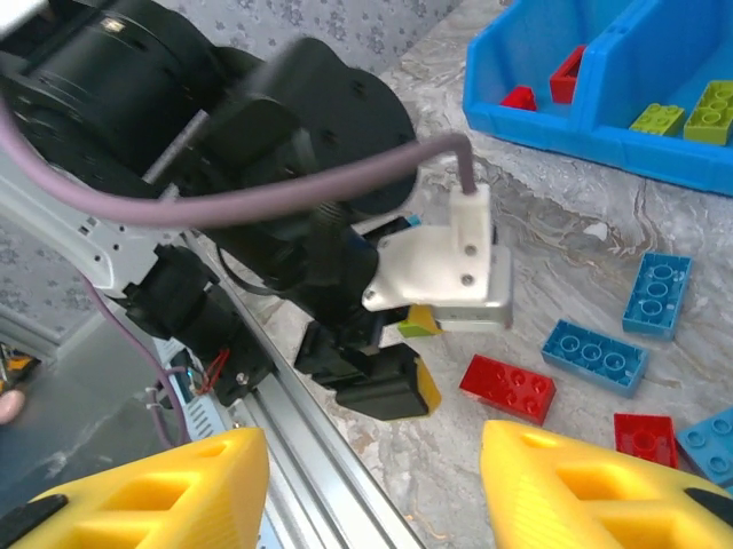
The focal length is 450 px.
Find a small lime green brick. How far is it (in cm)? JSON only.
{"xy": [660, 119], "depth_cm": 41.4}
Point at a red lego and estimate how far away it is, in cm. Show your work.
Position in the image: (522, 394)
Edge pixels: (467, 371), (550, 404)
Size in pixels = √((550 - 467)² + (404 - 371)²) = 89 px
Real size ≈ 6.5 cm
Depth = focal length · real size / size in pixels = 450 · 6.5 / 89 = 32.9 cm
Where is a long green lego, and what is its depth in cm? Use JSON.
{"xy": [708, 125], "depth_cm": 38.6}
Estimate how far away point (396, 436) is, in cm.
37.2
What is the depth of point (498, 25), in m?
0.483
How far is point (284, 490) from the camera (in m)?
0.389
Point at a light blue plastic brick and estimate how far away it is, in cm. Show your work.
Position in the image: (609, 363)
Edge pixels: (585, 379), (604, 335)
Size in pixels = √((604 - 585)² + (379 - 335)²) = 48 px
Real size ≈ 3.5 cm
Depth = focal length · real size / size in pixels = 450 · 3.5 / 48 = 32.8 cm
